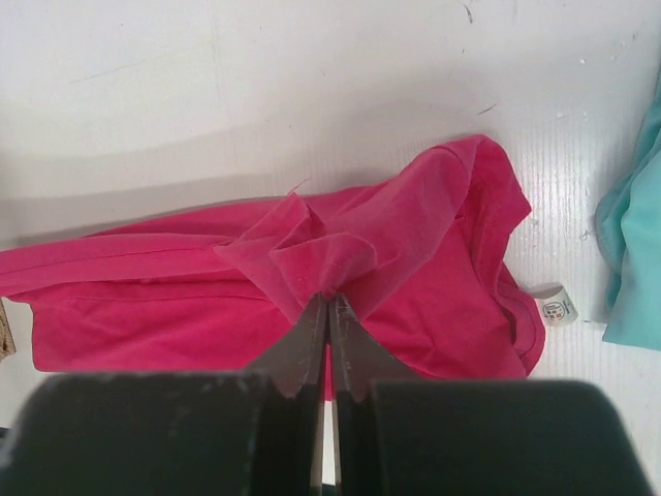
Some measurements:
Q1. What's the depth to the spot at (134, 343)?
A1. Approx. 44.8 centimetres

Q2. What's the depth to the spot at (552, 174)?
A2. Approx. 28.9 centimetres

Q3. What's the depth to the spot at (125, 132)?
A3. Approx. 41.5 centimetres

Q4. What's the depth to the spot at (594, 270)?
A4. Approx. 29.2 centimetres

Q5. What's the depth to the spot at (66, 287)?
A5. Approx. 46.0 centimetres

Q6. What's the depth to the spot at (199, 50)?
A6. Approx. 36.7 centimetres

